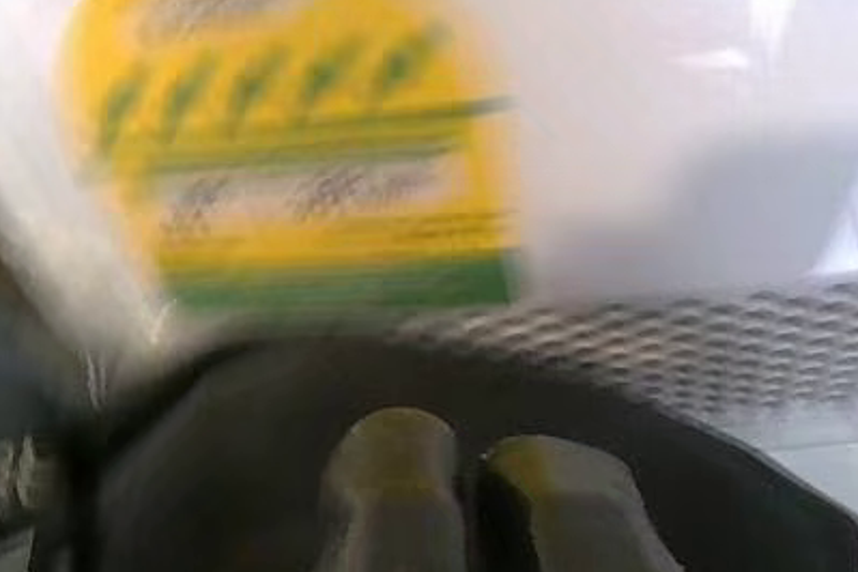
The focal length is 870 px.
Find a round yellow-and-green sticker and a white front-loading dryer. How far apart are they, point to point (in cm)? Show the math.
Round yellow-and-green sticker: pixel (295, 108), depth ≈ 14.1 cm
White front-loading dryer: pixel (727, 44), depth ≈ 12.6 cm
Gap across the image ≈ 6.5 cm
Depth gap = 14.1 − 12.6 = 1.5 cm
Distance = √(gap across the image² + depth gap²) = √(6.5² + 1.5²) = 6.7 cm
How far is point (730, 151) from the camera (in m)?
0.136
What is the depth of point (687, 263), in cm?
15.2
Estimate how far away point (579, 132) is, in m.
0.137
